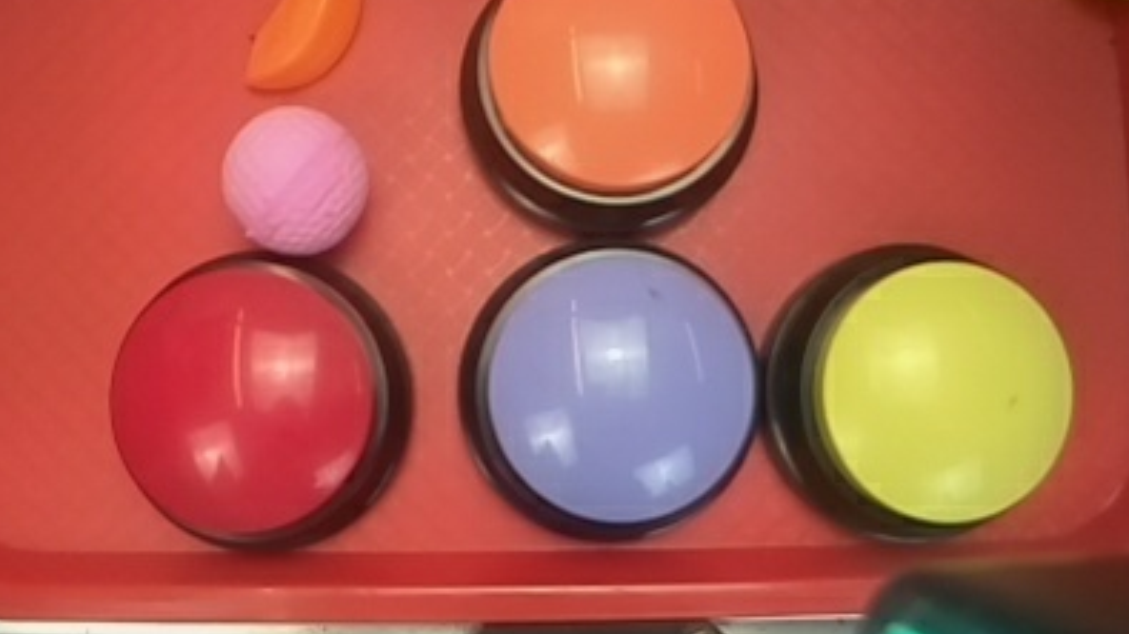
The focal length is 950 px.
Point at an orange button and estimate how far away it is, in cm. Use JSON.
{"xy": [613, 41], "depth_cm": 25.1}
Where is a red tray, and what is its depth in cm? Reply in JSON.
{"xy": [1001, 112], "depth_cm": 28.8}
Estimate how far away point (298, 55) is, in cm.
27.3
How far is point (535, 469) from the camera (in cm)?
24.4
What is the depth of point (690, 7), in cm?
25.3
